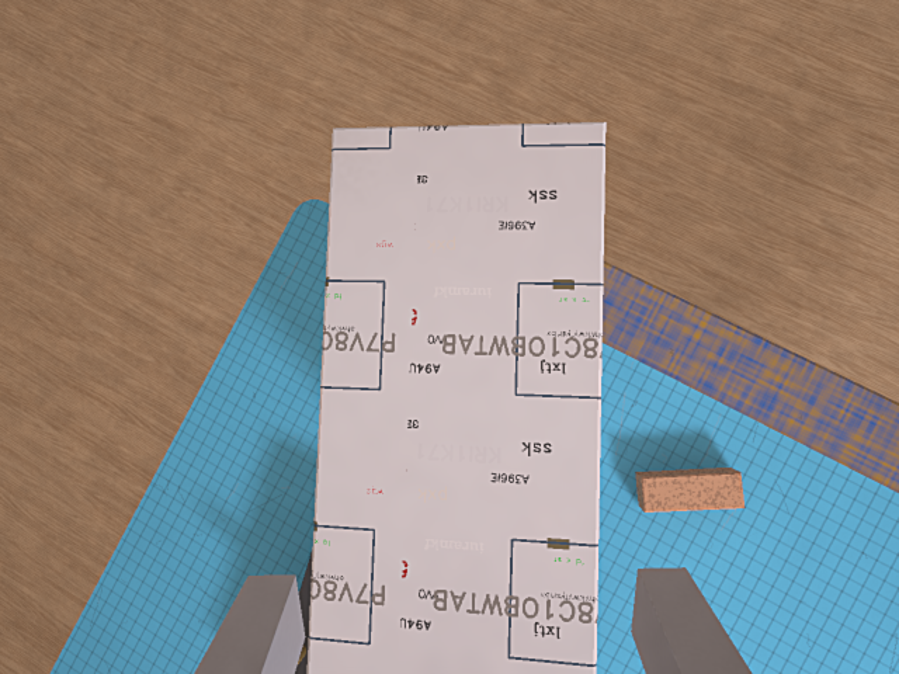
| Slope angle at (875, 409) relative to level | 0 deg |
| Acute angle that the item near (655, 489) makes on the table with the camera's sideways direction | 4 deg |
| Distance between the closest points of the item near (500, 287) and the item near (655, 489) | 4.7 cm |
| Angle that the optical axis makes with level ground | 82 deg |
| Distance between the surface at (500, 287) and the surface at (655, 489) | 22.2 cm |
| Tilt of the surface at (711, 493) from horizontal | 0 deg |
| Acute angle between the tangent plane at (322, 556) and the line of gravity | 89 deg |
